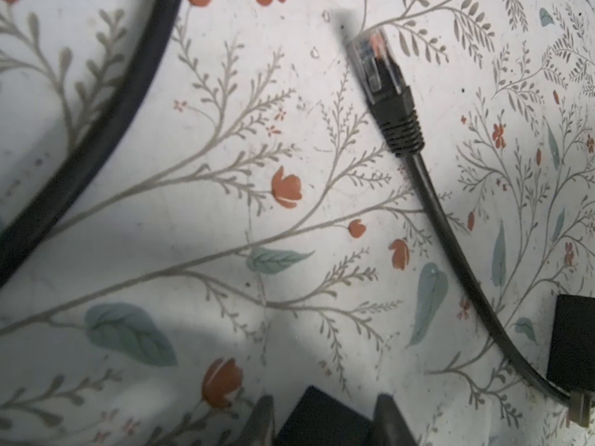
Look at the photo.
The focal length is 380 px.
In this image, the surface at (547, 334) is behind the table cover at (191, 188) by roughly 12 cm.
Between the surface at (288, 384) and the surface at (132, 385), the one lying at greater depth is the surface at (288, 384).
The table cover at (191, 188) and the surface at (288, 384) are 6 cm apart.
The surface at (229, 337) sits 11 cm from the camera.
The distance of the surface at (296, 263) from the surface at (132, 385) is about 5 cm.
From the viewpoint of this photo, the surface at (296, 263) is 12 cm away.
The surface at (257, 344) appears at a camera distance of 11 cm.
